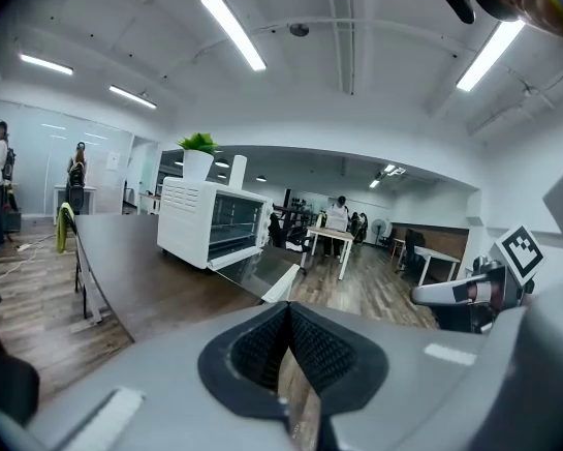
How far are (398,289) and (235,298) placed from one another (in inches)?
121.86

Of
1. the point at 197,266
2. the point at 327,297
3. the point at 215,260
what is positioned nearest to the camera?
the point at 197,266

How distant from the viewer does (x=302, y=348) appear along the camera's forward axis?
0.08m

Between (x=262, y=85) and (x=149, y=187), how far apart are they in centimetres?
453.0

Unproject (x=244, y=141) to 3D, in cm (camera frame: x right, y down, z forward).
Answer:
(-80.1, -180.6, 307.5)

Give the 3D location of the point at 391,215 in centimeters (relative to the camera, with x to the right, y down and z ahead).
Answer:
(367.7, -34.0, 458.8)

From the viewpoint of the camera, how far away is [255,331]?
7.0 centimetres

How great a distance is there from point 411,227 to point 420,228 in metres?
0.36

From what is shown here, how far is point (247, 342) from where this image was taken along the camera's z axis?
6.3cm

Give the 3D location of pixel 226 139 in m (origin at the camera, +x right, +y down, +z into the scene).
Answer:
(-1.267, -1.991, 3.244)

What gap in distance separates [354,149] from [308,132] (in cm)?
87.8

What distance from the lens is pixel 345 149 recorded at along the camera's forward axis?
2362mm

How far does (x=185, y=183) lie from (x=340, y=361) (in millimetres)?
517

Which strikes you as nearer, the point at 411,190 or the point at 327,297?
the point at 327,297

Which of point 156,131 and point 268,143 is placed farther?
point 156,131

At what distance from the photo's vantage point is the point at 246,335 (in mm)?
63

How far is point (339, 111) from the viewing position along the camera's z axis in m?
2.30

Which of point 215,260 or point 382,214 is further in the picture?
point 382,214

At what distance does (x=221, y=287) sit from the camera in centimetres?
39.2

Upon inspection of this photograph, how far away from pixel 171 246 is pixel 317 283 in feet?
6.76

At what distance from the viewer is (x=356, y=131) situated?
7.388 feet

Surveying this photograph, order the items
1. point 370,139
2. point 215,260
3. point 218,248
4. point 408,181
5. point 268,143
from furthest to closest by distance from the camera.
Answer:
point 408,181, point 268,143, point 370,139, point 218,248, point 215,260

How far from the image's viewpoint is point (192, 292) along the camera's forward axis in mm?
335
